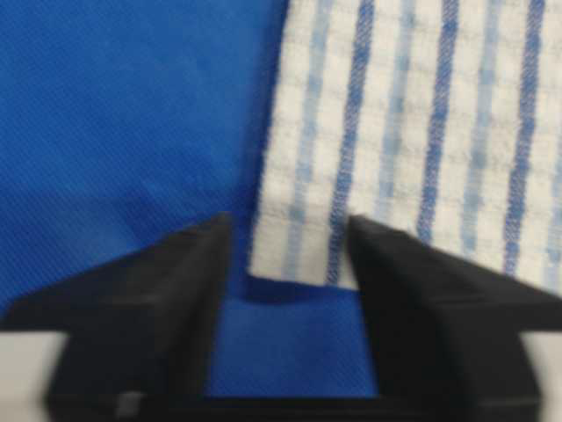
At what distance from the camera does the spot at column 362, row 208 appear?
roughly 172 millimetres
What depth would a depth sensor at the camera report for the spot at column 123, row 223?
roughly 181 millimetres
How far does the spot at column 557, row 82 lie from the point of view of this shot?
roughly 176 millimetres
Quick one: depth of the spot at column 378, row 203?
roughly 173 millimetres
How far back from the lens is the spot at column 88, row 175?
roughly 181 millimetres
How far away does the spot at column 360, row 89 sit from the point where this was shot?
roughly 173 millimetres
